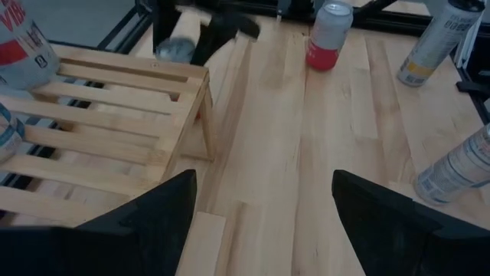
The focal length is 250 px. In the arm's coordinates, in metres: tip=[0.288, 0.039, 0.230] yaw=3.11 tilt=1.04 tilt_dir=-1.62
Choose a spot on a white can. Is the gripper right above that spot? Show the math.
White can: at (29, 61)
Where the gripper would land: below the picture
Offset right in the picture ~ -0.201 m
Offset up in the picture ~ 0.138 m
Picture right, in the arm's axes = (cos(yaw), sin(yaw)) = (cos(3.11), sin(3.11)) = (-1.000, 0.032)
Picture up, in the arm's axes = (-sin(yaw), cos(yaw)) = (-0.032, -1.000)
Move = offset right * picture right + offset up * picture up = -0.201 * (-1.000, 0.032) + 0.138 * (-0.032, -1.000) = (0.197, -0.144) m
Goal = tip + move = (0.288, 0.039) + (0.197, -0.144) = (0.485, -0.105) m
Length of the move = sqrt(0.197**2 + (-0.144)**2) = 0.244 m
Lined up (within 0.02 m)? 0.244 >= 0.02, so no
